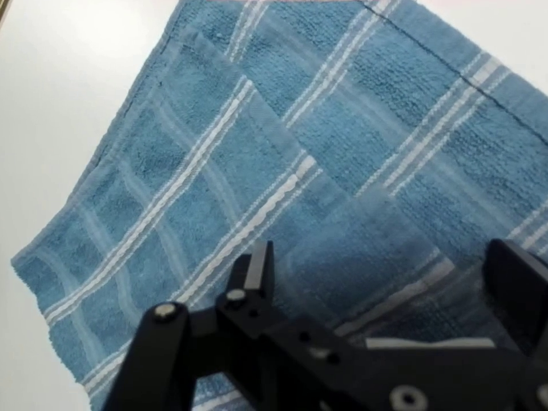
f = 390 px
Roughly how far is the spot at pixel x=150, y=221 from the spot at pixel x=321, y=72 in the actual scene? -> It's about 5.4in.
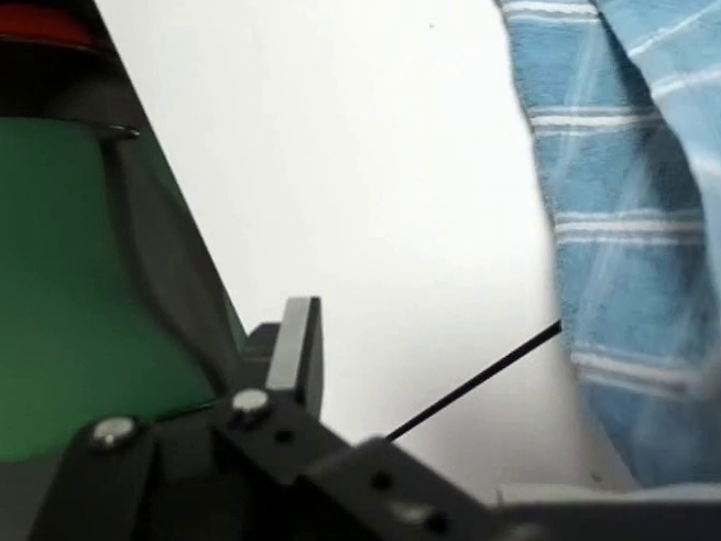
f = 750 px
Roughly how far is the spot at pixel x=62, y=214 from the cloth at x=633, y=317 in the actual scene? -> It's about 33.4in.
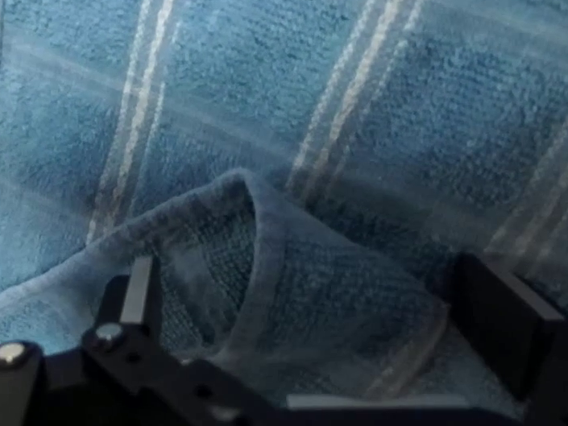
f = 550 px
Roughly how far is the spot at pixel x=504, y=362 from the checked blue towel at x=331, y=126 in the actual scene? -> It's about 2.8in.
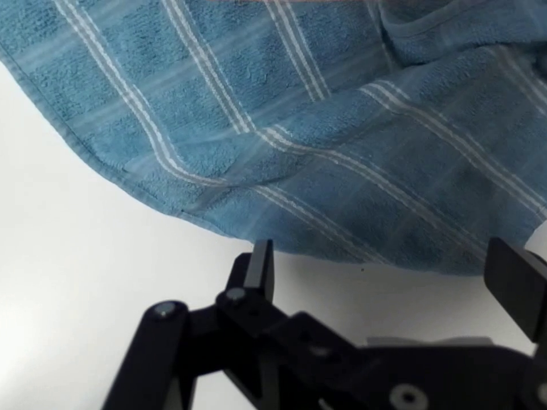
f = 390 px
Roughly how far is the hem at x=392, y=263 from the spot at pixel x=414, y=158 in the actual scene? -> It's about 3.7in.
